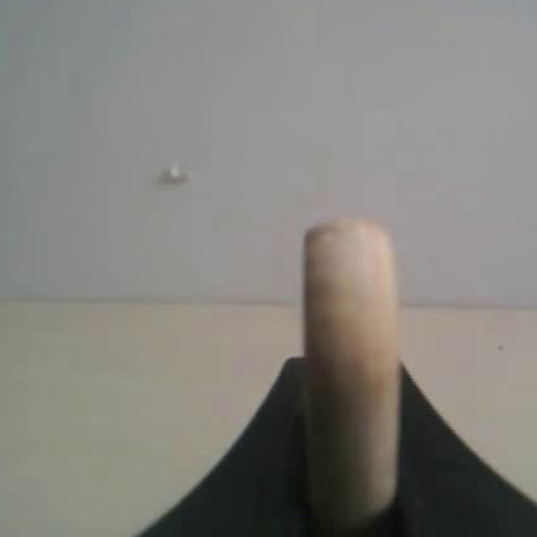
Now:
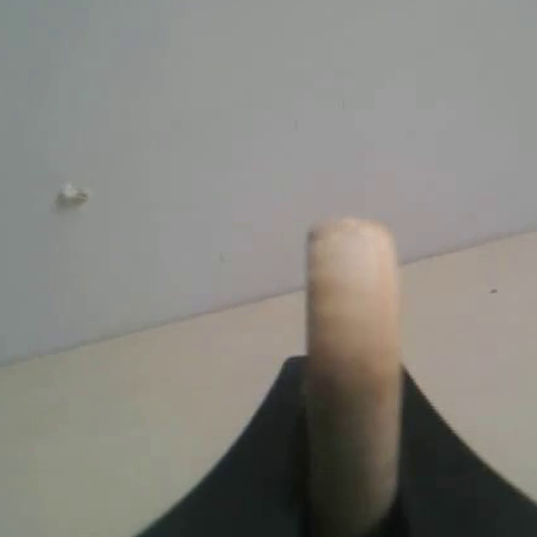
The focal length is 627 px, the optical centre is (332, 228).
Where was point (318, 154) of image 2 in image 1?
[386, 200]
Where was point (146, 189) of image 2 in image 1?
[238, 188]
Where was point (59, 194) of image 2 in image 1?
[164, 171]
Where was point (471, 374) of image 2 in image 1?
[474, 402]
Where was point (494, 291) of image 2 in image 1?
[499, 346]
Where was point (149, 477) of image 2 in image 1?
[202, 417]
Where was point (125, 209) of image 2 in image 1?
[216, 199]
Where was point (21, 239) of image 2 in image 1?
[120, 199]
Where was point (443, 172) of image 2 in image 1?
[480, 242]
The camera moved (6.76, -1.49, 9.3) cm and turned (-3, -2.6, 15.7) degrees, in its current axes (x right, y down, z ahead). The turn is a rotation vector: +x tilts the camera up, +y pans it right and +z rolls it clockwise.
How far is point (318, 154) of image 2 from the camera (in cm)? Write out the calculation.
Same point in image 1: (386, 200)
Lens distortion: small
Without the rotation = (386, 200) rotated by (3, 2.6, -15.7) degrees = (401, 150)
Parallax in x = 401 - 318 = 83 px
Pixels from centre = 401 - 332 = 69 px
Depth = (focal length * move right - pixels from centre * move ahead) / parallax = (627 * 6.76 - 69 * 9.3) / 83 = (4238.52 - 641.7) / 83 = 3596.82 / 83 = 43.3 cm
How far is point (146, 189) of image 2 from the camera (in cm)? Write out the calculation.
Same point in image 1: (238, 188)
Lens distortion: small
Without the rotation = (238, 188) rotated by (3, 2.6, -15.7) degrees = (255, 179)
Parallax in x = 255 - 146 = 109 px
Pixels from centre = 255 - 332 = -77 px
Depth = (focal length * move right - pixels from centre * move ahead) / parallax = (627 * 6.76 - (-77) * 9.3) / 109 = (4238.52 - (-716.1)) / 109 = 4954.62 / 109 = 45.5 cm
